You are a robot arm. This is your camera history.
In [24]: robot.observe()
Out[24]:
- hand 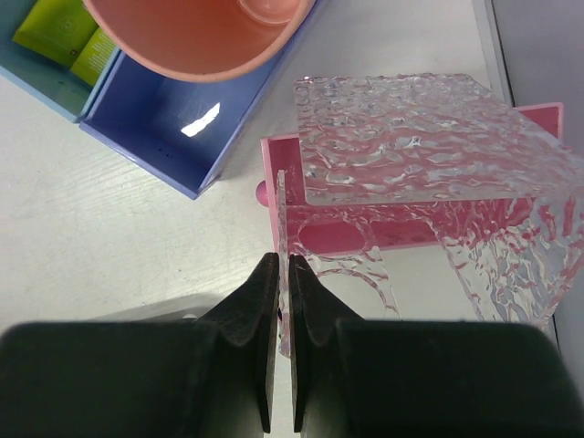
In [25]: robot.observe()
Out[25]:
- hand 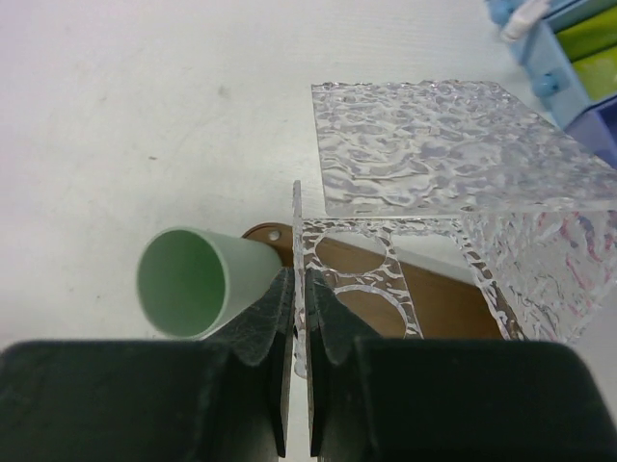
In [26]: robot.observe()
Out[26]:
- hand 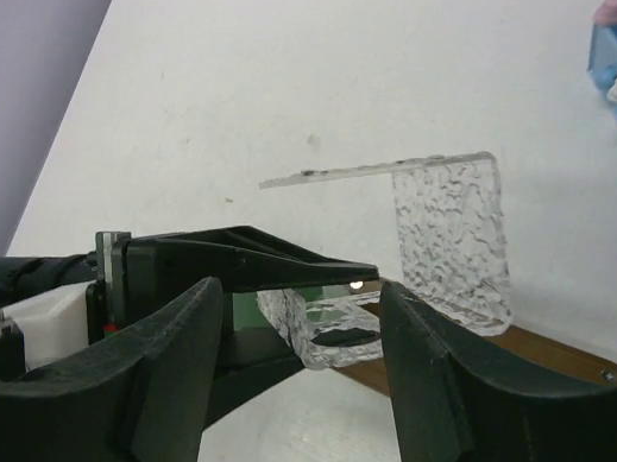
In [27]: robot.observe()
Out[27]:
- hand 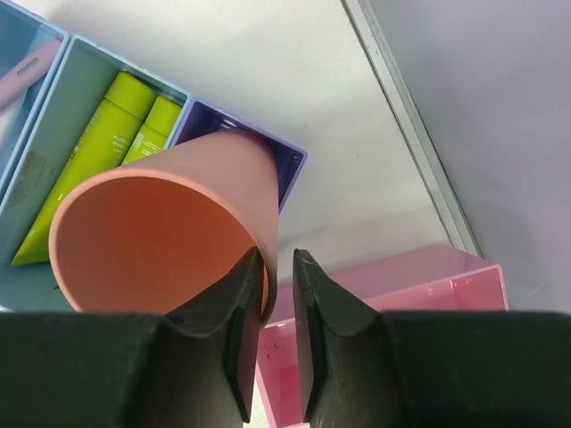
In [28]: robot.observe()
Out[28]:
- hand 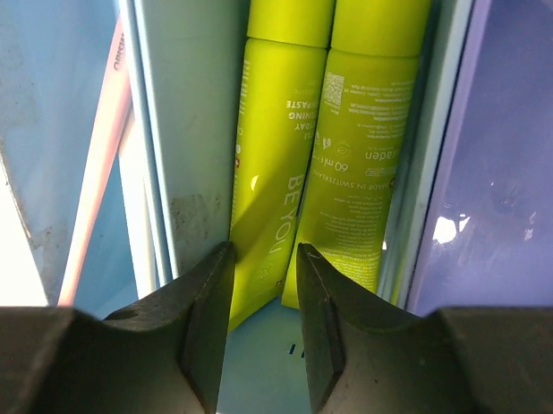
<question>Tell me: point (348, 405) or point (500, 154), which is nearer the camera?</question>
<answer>point (348, 405)</answer>
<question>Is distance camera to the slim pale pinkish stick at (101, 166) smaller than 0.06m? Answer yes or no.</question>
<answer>no</answer>
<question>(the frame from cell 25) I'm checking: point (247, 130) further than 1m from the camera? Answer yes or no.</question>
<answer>no</answer>
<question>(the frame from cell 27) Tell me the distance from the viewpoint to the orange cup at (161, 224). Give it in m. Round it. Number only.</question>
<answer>0.19</answer>
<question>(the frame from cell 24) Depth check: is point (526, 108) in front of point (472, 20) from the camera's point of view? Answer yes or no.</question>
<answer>yes</answer>
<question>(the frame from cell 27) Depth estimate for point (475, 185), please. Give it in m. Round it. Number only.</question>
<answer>0.29</answer>
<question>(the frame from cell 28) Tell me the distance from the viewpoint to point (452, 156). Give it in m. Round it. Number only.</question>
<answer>0.07</answer>
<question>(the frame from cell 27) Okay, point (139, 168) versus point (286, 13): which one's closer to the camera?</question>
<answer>point (139, 168)</answer>
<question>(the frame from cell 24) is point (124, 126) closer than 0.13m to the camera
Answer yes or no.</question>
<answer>no</answer>
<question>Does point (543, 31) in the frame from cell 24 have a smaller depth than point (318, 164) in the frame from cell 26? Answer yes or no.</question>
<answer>yes</answer>
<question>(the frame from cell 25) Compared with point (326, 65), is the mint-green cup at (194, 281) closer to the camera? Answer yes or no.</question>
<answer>yes</answer>
